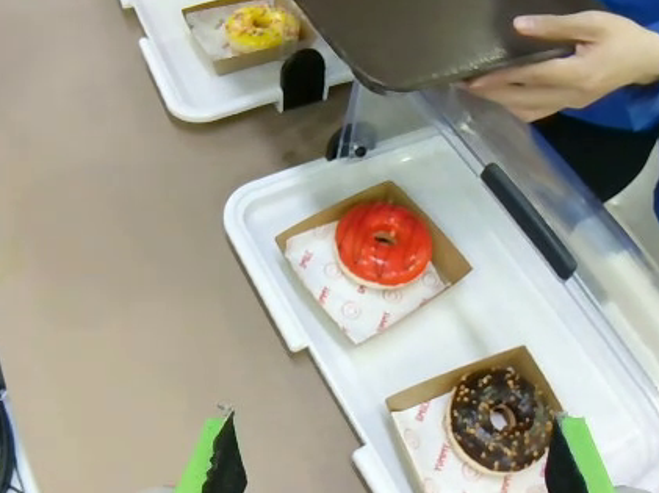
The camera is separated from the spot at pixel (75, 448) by 0.431 meters.
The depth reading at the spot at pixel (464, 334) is 0.514 meters.
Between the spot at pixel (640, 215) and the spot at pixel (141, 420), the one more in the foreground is the spot at pixel (141, 420).
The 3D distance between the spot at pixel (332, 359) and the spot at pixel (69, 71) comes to 0.520 meters.
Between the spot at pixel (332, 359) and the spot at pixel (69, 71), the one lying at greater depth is the spot at pixel (69, 71).
